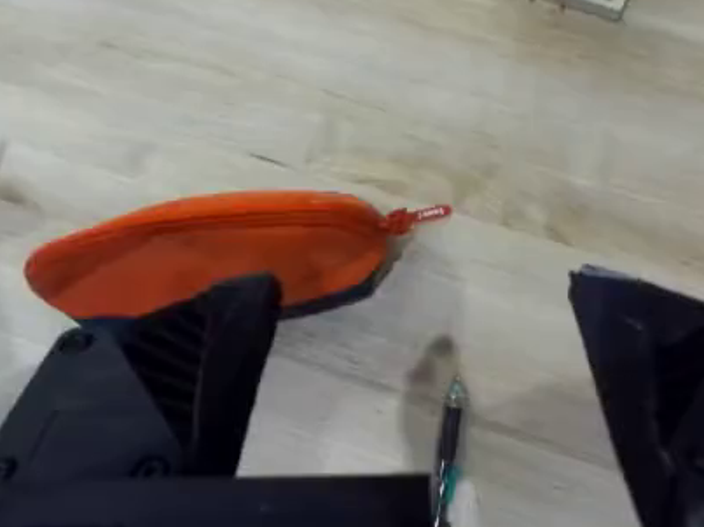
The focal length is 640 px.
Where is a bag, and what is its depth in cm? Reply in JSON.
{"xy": [137, 264], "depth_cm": 39.8}
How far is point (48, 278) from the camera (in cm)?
39.8
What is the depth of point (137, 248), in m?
0.389
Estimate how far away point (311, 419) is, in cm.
43.8
